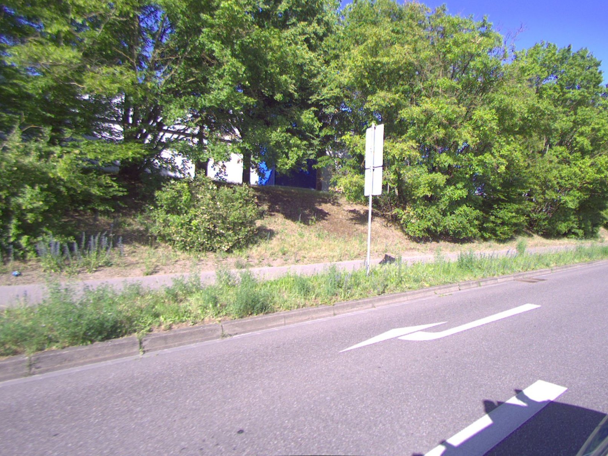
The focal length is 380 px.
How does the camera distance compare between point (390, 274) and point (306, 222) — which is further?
point (306, 222)

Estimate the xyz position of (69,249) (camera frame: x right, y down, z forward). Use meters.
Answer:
(-4.67, 0.41, 7.76)

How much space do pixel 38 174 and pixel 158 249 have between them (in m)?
2.98

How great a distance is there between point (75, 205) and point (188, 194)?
2.93 m

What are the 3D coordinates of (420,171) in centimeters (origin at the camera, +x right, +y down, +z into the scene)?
(540, -252, 1715)

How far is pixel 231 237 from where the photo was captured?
426 inches

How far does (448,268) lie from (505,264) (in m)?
3.04

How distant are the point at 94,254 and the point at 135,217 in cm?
249

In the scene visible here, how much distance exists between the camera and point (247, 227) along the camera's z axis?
36.8 feet

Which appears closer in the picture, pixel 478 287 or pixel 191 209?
pixel 478 287

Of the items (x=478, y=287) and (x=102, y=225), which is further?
(x=102, y=225)

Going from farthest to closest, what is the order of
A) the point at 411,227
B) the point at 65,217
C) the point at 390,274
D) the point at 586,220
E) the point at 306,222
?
1. the point at 586,220
2. the point at 411,227
3. the point at 306,222
4. the point at 65,217
5. the point at 390,274

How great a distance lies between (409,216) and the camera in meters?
16.6

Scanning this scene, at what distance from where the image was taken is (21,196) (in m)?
7.90

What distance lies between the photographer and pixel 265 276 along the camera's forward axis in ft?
25.7

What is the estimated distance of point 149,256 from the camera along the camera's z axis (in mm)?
9473

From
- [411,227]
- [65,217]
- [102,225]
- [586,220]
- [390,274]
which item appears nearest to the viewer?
[390,274]

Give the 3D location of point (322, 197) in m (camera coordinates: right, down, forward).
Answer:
(0.91, -1.42, 18.49)

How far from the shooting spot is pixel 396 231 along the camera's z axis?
17.4 metres

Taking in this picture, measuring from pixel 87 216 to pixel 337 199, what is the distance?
37.1 ft

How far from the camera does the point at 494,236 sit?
20.6 m

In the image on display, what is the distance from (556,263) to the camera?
13.1 meters

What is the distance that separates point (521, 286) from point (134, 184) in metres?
12.2
